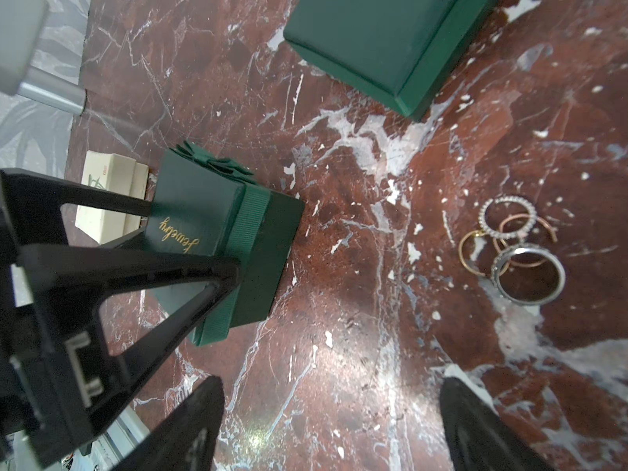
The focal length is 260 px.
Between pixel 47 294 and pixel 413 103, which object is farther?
pixel 413 103

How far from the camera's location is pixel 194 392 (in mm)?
86

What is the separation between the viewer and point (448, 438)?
0.087 m

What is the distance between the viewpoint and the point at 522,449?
0.195 feet

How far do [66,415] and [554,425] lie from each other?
0.168m

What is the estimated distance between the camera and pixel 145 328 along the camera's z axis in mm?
290

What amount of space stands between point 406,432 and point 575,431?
65 millimetres

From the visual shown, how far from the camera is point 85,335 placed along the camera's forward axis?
8.9 centimetres

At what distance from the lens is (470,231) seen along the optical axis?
4.57 inches

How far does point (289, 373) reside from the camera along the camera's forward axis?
0.559ft

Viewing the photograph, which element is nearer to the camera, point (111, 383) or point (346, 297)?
point (111, 383)

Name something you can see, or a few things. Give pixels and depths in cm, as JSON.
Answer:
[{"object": "small cream box", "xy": [119, 171], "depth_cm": 29.1}, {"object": "lift-off lid box", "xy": [256, 261], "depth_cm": 15.7}]

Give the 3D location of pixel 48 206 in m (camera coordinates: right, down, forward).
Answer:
(-0.142, -0.015, 0.151)

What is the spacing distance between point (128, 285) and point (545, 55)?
0.599ft

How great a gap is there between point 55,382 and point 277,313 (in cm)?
11.1

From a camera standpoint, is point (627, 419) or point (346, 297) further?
point (346, 297)

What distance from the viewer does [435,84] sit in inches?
4.65

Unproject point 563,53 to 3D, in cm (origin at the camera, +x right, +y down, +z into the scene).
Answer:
(10.1, -6.9, 10.1)
